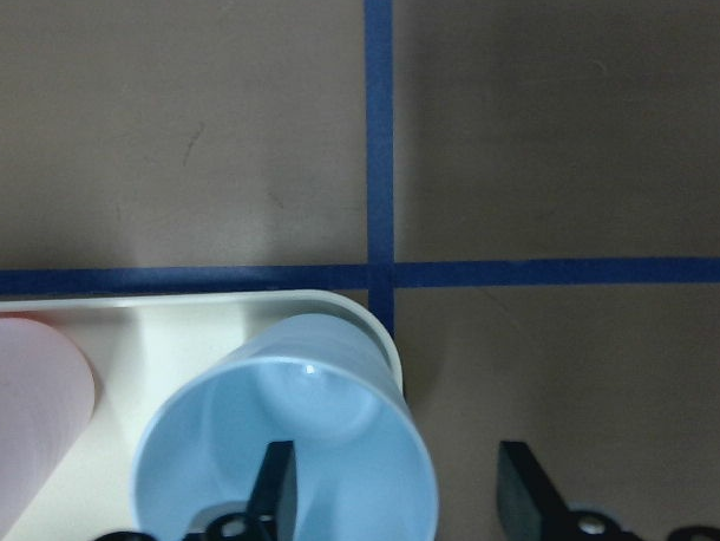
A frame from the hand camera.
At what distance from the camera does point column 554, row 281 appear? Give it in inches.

The depth is 8 in.

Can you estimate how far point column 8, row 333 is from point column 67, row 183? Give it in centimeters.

Straight line: 6 cm.

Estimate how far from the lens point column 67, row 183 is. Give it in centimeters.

Somewhere near 21 cm.

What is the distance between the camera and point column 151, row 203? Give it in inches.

About 8 in.

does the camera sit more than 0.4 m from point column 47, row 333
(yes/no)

no

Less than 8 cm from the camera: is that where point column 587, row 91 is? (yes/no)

no

